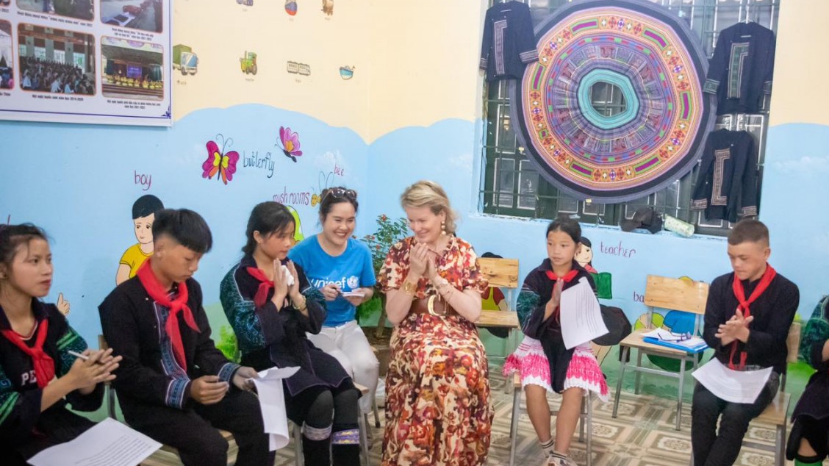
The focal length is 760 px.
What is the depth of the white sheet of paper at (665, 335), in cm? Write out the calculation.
Edges: (646, 333), (684, 341)
Physical size: about 21.7 cm
Apparent size = sqrt((684 - 646)^2 + (341 - 333)^2) = 39 px
Depth = focal length * physical size / apparent size = 760 * 21.7 / 39 = 422.9 cm
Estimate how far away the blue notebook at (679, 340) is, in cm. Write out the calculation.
Edges: (646, 333), (707, 347)
Physical size: about 34.4 cm
Apparent size = sqrt((707 - 646)^2 + (347 - 333)^2) = 63 px
Depth = focal length * physical size / apparent size = 760 * 34.4 / 63 = 415.0 cm
